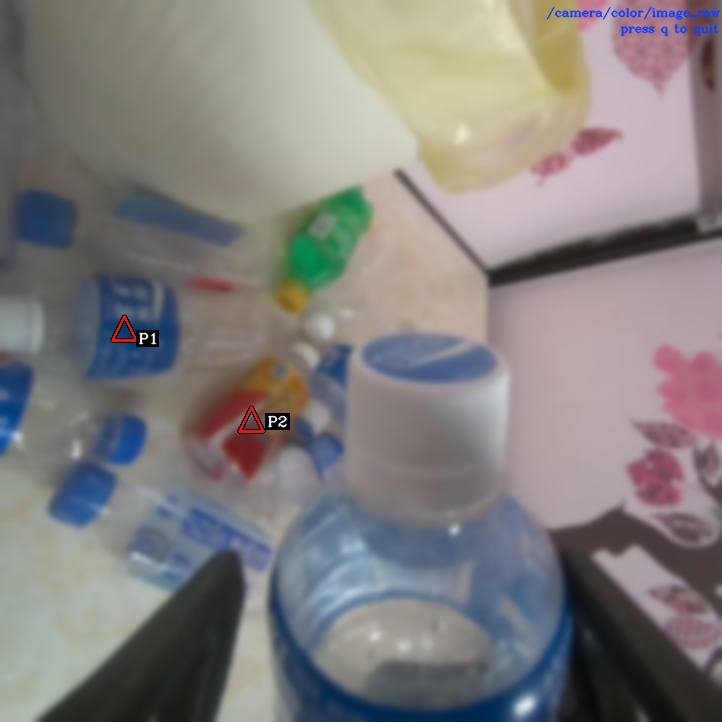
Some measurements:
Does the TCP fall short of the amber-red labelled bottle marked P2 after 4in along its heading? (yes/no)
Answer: Yes
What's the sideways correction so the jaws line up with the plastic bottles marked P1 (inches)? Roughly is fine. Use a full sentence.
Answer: The TCP must translate sideways to align with the plastic bottles marked P1, by 6in left.
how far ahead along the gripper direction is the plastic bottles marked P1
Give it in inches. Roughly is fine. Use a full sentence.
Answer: For the fingertips to be even with the plastic bottles marked P1, the arm must advance 6in.
